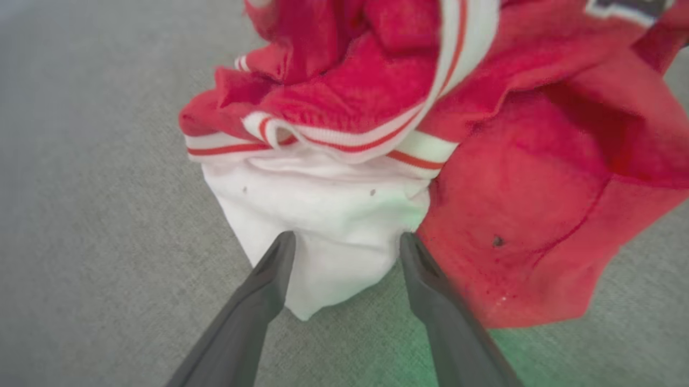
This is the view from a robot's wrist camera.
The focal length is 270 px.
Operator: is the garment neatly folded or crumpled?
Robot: crumpled
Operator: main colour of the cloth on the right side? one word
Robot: Red
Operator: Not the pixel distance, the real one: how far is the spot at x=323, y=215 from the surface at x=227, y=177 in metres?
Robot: 0.045 meters.
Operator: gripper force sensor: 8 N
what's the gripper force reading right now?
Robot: 8 N
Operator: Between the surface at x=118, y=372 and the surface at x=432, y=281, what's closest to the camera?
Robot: The surface at x=432, y=281.
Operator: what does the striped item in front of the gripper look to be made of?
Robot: It looks like soft fabric.
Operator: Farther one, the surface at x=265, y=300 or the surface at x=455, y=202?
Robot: The surface at x=455, y=202.
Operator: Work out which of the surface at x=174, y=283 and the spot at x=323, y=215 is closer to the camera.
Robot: The spot at x=323, y=215.
